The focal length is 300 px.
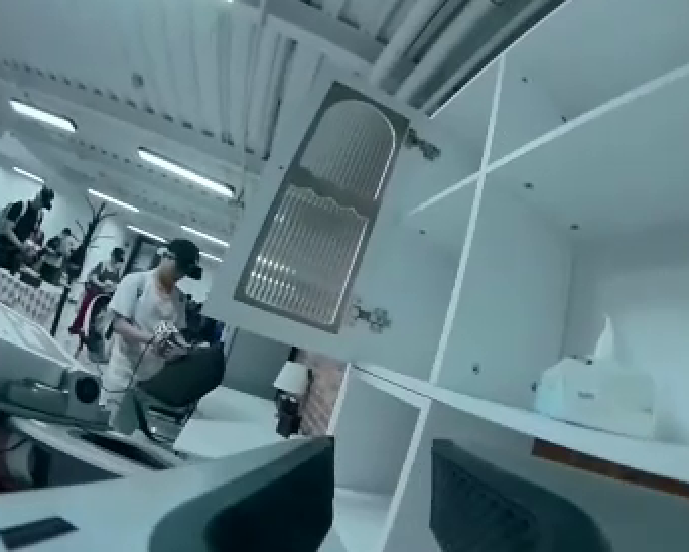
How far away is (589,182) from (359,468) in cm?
65.1

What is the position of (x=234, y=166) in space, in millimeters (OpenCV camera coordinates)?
(-1186, -1174, 3165)

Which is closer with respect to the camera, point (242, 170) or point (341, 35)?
point (341, 35)

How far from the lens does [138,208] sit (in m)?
3.98

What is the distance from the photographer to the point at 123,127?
2.95 meters

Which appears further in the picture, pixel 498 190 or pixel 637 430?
pixel 498 190

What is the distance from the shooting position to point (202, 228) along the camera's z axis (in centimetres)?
409.7

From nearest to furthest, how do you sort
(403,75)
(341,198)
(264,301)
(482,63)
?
(264,301)
(341,198)
(482,63)
(403,75)

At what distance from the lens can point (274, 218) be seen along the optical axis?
1.984 ft

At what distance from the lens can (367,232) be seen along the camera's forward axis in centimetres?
65.2

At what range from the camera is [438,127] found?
0.75 m

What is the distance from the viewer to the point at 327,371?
1.75 metres

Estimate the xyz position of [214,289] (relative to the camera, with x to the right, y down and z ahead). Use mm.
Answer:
(-240, 22, 551)

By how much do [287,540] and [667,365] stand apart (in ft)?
1.55

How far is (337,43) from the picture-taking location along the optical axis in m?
1.43

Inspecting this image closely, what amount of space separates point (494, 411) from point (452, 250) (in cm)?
51.1

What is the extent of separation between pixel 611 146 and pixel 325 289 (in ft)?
1.72

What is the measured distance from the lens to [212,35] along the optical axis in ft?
5.83

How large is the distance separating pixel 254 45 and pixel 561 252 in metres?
2.27

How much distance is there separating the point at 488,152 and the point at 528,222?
12.7cm

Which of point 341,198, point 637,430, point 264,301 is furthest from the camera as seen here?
point 341,198

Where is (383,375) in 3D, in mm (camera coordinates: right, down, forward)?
(60, 158, 464)

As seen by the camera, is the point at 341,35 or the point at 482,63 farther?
the point at 341,35
